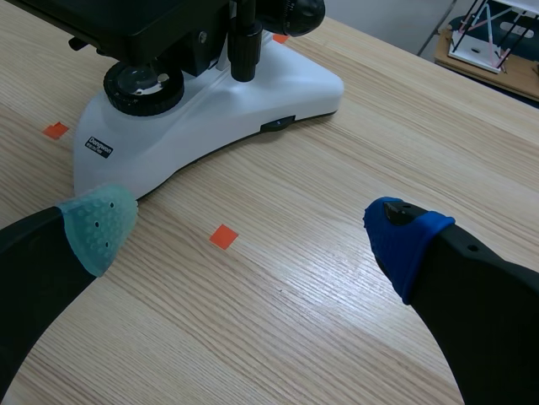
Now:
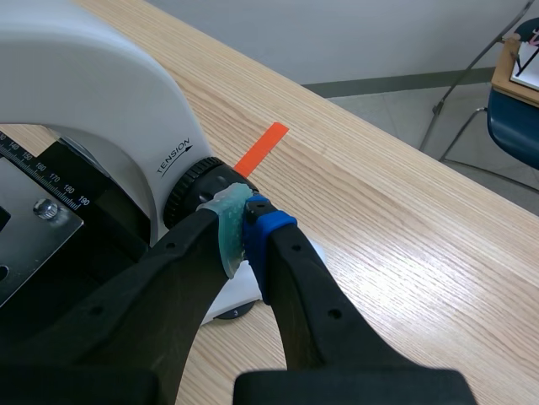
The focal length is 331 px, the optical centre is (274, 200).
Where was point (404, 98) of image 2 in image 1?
hidden
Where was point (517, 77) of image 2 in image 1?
[453, 53]
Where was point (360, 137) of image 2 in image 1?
[351, 37]
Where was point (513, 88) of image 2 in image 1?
[450, 61]
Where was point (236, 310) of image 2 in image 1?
[279, 122]
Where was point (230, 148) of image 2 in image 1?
hidden
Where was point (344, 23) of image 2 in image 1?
hidden
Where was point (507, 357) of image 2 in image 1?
[476, 161]
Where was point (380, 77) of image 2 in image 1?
hidden
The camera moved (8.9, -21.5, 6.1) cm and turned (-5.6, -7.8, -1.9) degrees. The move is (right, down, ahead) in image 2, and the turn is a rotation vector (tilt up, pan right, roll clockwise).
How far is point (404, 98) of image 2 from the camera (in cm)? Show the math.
Same point in image 1: hidden, so can't triangulate
Estimated depth ≈ 141.1 cm
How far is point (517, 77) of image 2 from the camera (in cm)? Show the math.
Same point in image 1: (453, 53)
Lens distortion: small
Without the rotation = (453, 53) rotated by (5.6, 7.8, 1.9) degrees = (535, 4)
Shift in y = 4 − 77 = -73 px
Pixels from centre = 4 − 200 = -196 px
Depth = (focal length × move down − pixels from centre × move ahead) ÷ shift = (331 × (-21.5) − (-196) × 6.1) ÷ (-73) = (-7116.5 − (-1195.6)) ÷ (-73) = -5920.9 ÷ (-73) = 81.1 cm
